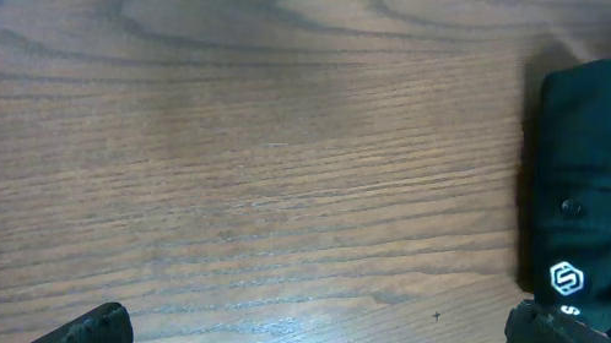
If I'm looking through this camera, how far away is the point at column 231, row 241? approx. 28.4 cm
What's the depth to the point at column 579, row 186? approx. 28.6 cm
Camera distance of the point at column 401, row 267? approx. 30.5 cm
How far from the point at column 203, row 3 is the point at column 255, row 56? approx. 5.6 cm
